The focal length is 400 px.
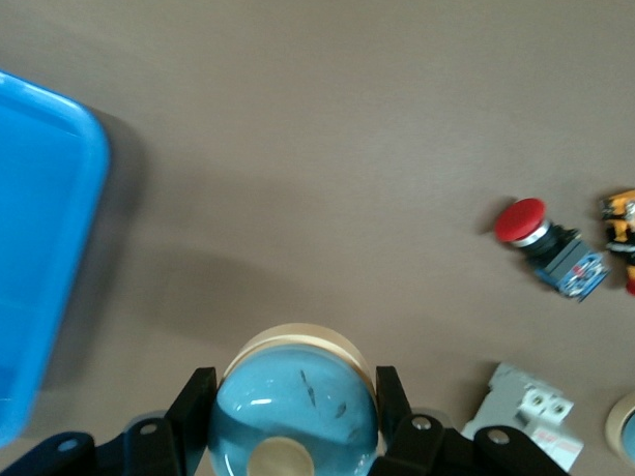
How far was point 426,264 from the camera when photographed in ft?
0.999

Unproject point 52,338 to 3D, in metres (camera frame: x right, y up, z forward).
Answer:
(-0.204, -0.078, 0.308)

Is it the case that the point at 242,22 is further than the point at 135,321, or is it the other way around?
the point at 135,321

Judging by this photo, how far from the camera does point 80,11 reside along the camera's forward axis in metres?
0.271

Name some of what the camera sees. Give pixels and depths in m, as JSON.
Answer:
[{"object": "blue bell", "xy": [295, 407], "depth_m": 0.120}]

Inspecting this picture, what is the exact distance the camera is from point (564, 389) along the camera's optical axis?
12.79 inches

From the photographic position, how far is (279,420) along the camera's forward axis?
4.71 inches

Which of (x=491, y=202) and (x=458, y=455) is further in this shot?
(x=491, y=202)

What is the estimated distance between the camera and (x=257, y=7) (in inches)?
10.77

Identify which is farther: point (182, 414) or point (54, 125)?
point (54, 125)

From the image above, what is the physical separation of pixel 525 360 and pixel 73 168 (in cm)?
37.5

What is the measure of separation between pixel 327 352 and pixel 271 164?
184 millimetres

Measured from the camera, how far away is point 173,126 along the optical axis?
0.285 meters

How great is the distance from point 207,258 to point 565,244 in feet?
0.842

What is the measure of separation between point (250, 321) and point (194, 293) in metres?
0.047

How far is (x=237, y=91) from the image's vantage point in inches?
11.10

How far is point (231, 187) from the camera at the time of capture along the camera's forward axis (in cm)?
29.3

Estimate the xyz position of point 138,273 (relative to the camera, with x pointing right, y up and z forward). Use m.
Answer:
(-0.134, -0.027, 0.301)
